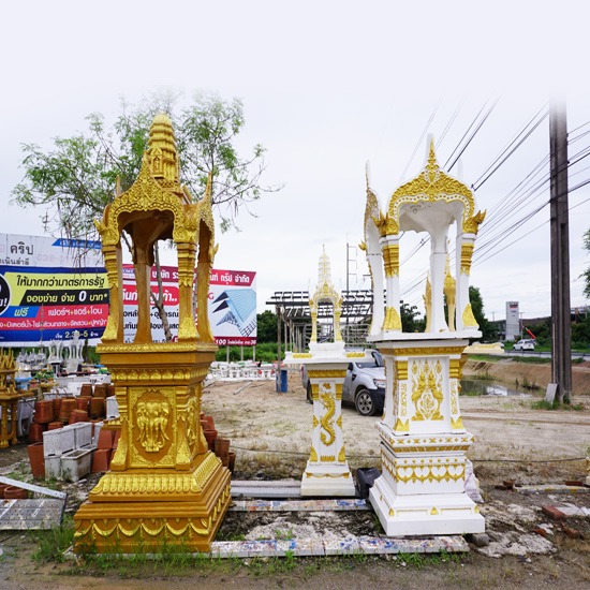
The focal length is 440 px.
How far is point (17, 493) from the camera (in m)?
4.770
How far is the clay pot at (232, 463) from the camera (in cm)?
584.4
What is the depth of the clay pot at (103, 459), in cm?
603.5
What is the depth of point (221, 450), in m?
5.695
